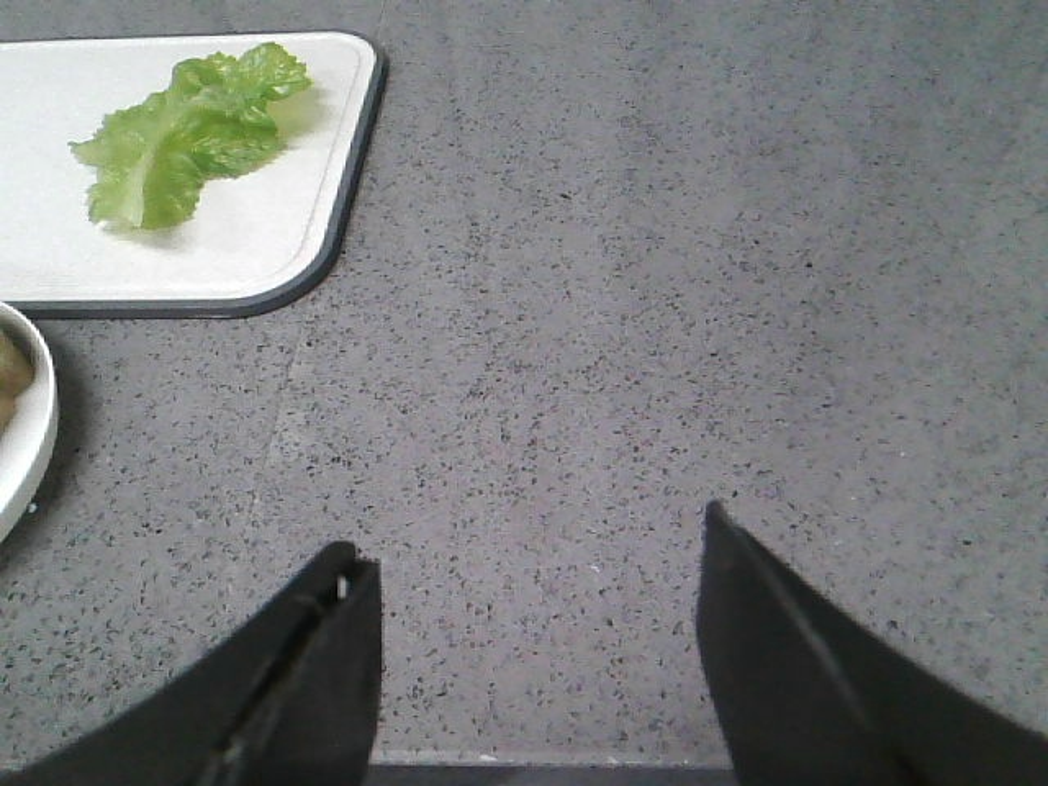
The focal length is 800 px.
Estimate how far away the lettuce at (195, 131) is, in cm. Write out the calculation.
Real span ≈ 14.0 cm
Endpoints: (88, 207), (297, 60)
Apparent span = √((297 − 88)² + (207 − 60)²) = 256 px
Distance = focal length × real span / apparent span = 800 × 14.0 / 256 = 43.8 cm
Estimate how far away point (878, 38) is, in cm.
49.4
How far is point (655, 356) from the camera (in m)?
0.35
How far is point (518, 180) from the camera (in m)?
0.43
